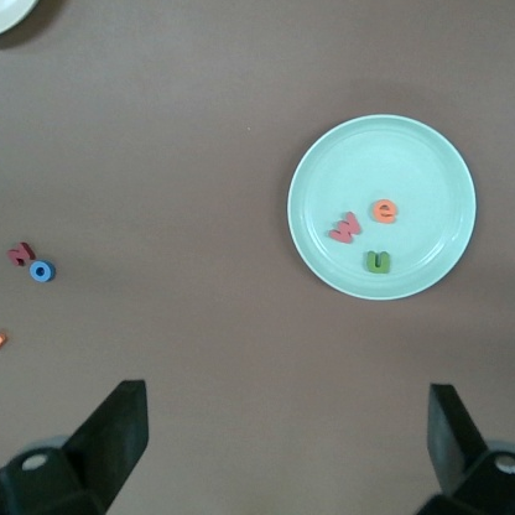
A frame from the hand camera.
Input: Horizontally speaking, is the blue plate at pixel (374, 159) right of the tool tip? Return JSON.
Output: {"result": true}
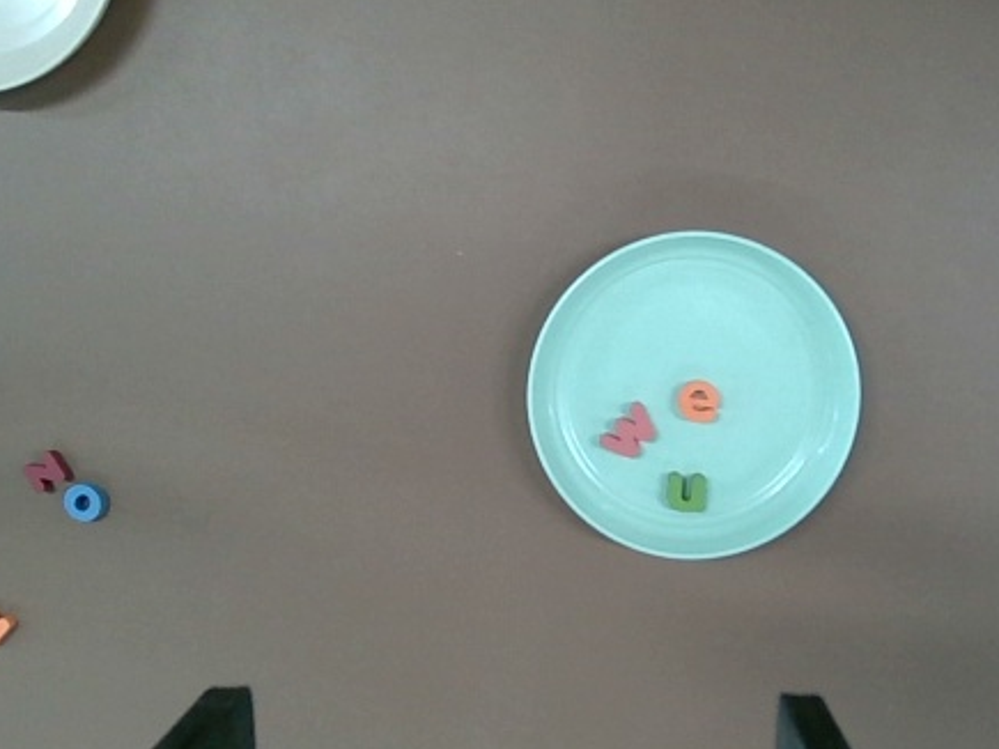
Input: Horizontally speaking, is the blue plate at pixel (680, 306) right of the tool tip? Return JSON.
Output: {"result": true}
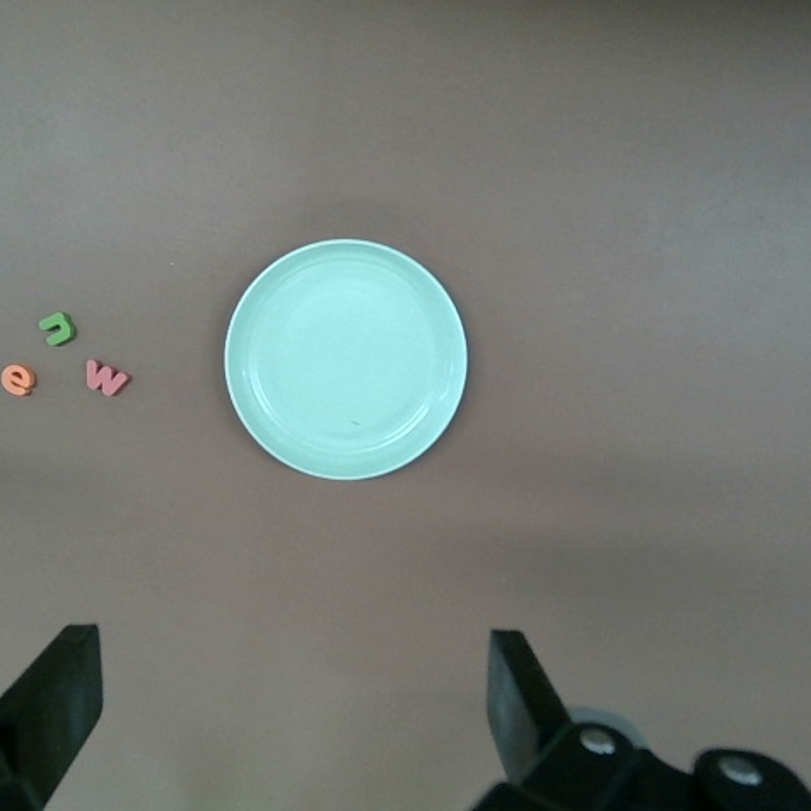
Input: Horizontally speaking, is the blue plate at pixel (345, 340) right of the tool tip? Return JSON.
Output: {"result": true}
